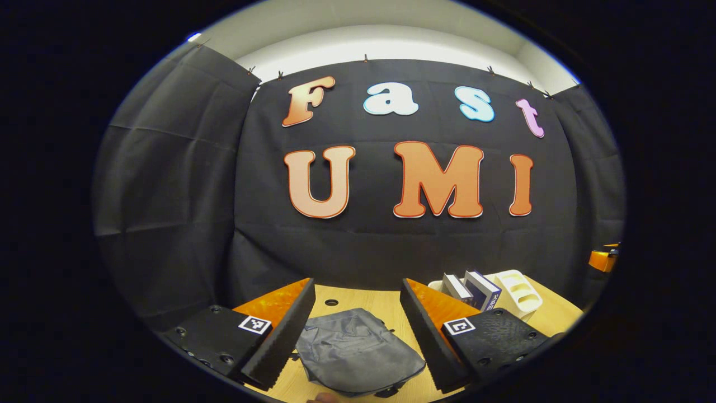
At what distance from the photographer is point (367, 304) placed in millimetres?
633

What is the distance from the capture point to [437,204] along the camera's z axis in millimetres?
645

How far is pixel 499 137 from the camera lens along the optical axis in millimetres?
562

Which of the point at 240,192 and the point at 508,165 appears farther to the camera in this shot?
the point at 240,192

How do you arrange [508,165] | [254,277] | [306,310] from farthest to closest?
[254,277] → [508,165] → [306,310]

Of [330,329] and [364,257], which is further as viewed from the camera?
[364,257]

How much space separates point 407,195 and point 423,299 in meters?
0.591

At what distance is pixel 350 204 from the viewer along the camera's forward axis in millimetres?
708

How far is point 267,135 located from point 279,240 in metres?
0.587

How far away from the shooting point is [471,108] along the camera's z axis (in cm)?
58.0

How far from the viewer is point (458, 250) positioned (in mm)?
659

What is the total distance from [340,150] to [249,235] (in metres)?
0.663

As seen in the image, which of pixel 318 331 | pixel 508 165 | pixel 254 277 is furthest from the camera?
pixel 254 277

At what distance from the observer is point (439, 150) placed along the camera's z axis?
2.050ft

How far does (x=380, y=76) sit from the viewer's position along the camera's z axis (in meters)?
0.636

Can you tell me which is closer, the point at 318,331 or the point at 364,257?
the point at 318,331

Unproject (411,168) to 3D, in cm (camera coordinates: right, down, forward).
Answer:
(20.7, -15.7, 64.5)

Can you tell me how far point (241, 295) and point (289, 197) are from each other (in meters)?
0.663

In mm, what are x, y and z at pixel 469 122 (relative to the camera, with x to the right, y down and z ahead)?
(484, -401, 587)

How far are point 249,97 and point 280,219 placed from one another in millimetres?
850

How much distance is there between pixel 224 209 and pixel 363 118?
81.5 centimetres

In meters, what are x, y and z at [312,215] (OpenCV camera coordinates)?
(-0.191, 0.051, 0.739)

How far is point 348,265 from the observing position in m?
0.746
